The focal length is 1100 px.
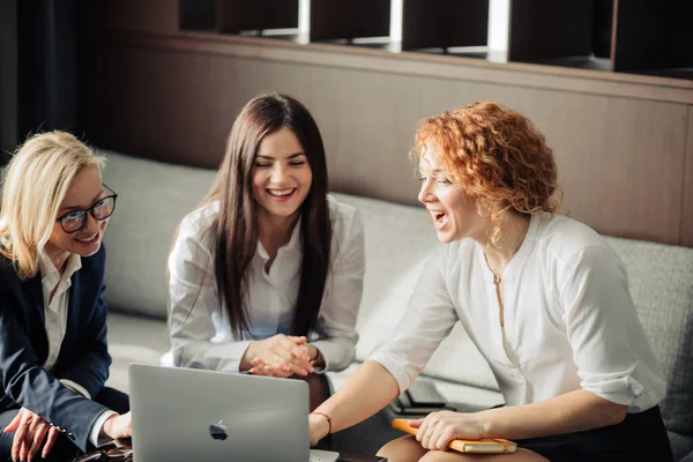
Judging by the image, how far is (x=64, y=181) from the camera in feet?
7.10

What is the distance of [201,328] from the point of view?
2.56 metres

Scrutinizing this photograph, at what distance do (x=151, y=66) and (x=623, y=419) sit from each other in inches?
82.3

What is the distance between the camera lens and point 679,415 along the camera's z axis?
8.30 feet

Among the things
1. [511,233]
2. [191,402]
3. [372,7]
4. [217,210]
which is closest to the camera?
[191,402]

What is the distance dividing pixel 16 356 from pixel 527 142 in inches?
43.0

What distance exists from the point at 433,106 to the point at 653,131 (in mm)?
638

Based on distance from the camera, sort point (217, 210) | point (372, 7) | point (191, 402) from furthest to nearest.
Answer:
point (372, 7)
point (217, 210)
point (191, 402)

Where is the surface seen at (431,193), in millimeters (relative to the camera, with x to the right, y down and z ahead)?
(164, -72, 2115)

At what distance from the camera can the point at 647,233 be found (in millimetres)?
2799

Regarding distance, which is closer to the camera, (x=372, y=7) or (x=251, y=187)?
(x=251, y=187)

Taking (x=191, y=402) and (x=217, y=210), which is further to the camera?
(x=217, y=210)

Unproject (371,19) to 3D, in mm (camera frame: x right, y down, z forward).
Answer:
(74, -633, 3279)

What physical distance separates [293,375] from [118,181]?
3.77ft

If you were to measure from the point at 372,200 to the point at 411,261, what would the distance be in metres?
0.25

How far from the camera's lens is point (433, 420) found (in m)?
2.01

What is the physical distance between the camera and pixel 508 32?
2812mm

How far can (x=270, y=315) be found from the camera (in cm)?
261

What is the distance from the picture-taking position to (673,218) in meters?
2.74

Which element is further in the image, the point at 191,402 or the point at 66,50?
the point at 66,50

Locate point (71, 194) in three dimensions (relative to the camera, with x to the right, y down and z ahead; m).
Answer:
(-0.55, -0.07, 2.19)

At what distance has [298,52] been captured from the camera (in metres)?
3.27

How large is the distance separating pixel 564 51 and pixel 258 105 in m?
0.93
